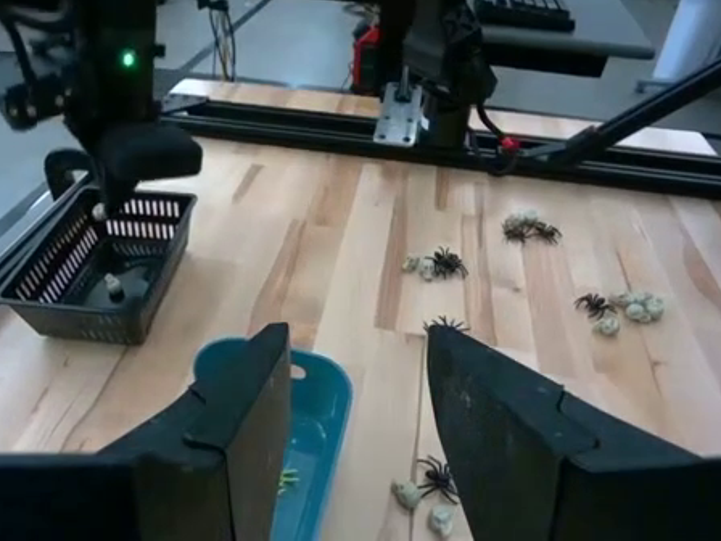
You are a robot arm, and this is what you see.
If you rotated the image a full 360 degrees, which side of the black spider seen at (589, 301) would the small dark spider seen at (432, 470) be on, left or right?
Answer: left
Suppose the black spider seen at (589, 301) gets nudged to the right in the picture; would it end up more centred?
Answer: no
